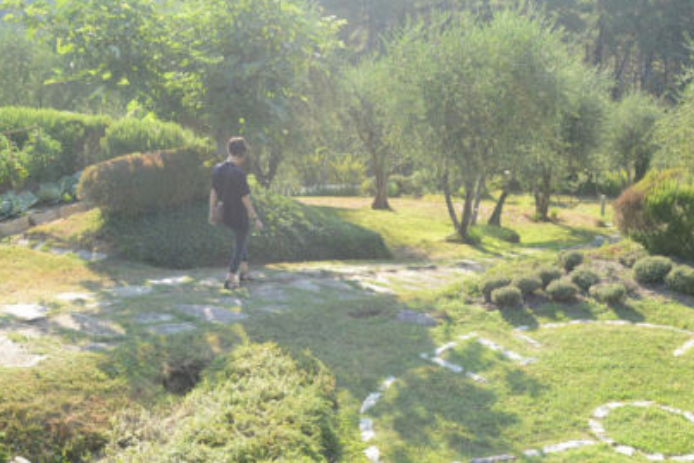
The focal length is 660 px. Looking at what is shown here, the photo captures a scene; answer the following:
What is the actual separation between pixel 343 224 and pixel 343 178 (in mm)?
25096

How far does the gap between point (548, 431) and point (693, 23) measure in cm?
5391

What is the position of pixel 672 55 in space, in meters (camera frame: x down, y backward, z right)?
(-14.18, -52.22, 26.32)

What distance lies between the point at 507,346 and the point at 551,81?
521 inches

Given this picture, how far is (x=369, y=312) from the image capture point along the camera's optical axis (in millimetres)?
9649

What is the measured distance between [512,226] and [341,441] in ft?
74.3

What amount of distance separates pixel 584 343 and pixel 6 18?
11.6 m

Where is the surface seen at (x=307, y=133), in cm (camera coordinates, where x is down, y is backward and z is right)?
(-381, -2573, -150)

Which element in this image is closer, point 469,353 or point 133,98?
point 469,353

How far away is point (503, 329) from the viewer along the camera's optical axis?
9058 millimetres

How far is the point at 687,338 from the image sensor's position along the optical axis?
8.32 meters

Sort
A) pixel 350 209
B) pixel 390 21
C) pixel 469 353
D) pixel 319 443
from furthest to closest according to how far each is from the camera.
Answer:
pixel 390 21 > pixel 350 209 > pixel 469 353 > pixel 319 443

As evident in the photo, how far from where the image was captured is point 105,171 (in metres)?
12.9

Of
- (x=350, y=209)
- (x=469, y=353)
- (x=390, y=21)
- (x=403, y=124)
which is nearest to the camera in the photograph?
(x=469, y=353)

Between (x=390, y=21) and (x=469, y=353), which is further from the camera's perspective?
(x=390, y=21)

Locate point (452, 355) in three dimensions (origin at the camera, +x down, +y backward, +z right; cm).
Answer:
(154, -811, 131)

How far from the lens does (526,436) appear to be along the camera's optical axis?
19.9 ft

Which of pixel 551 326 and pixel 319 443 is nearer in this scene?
pixel 319 443

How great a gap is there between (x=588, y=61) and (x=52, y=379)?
5886 cm

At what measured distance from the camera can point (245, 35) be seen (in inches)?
573

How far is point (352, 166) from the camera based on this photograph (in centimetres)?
3868

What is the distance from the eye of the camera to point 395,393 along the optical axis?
7064 mm

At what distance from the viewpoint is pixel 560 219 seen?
30.3 meters
